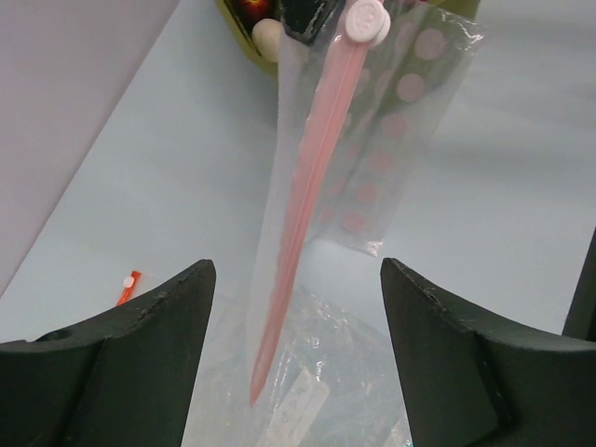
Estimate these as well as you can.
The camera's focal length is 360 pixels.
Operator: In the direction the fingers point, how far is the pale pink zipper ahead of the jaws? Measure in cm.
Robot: 6.2 cm
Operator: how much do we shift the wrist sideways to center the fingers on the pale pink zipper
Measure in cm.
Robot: right: 2.2 cm
